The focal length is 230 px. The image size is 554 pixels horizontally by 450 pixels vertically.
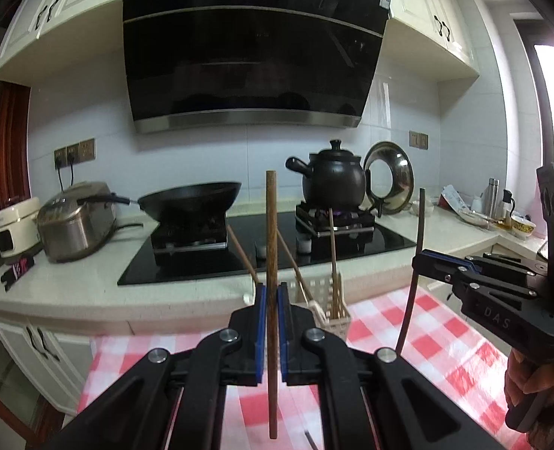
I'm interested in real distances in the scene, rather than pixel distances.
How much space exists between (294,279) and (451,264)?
26.3 cm

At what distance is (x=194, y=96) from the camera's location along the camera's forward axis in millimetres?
667

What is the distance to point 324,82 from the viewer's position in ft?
2.392

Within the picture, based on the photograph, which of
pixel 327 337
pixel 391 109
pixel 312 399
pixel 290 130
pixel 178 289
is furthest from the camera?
pixel 391 109

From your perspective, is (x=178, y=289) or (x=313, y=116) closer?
(x=178, y=289)

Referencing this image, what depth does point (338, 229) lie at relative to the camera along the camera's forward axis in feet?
2.248

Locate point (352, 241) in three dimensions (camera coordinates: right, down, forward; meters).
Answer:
(0.217, 0.045, 0.634)

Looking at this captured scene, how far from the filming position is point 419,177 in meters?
1.172

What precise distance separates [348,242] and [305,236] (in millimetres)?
146

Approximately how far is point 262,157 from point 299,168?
326mm

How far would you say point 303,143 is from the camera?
958 mm

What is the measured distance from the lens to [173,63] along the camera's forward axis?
55.5 centimetres

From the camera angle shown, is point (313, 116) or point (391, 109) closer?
point (313, 116)

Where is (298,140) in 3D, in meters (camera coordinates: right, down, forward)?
(0.094, -0.366, 0.949)

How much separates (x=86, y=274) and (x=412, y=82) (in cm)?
169.4

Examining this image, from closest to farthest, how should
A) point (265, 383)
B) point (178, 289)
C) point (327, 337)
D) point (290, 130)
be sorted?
1. point (327, 337)
2. point (265, 383)
3. point (178, 289)
4. point (290, 130)

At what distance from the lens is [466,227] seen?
29.27 inches

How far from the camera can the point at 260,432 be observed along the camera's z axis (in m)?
0.222

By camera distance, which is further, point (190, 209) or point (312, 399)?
point (190, 209)

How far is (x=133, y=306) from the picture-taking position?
0.356 meters

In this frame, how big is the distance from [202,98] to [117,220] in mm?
615

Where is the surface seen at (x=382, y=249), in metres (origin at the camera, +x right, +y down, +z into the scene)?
(0.286, 0.063, 0.576)

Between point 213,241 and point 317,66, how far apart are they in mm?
688
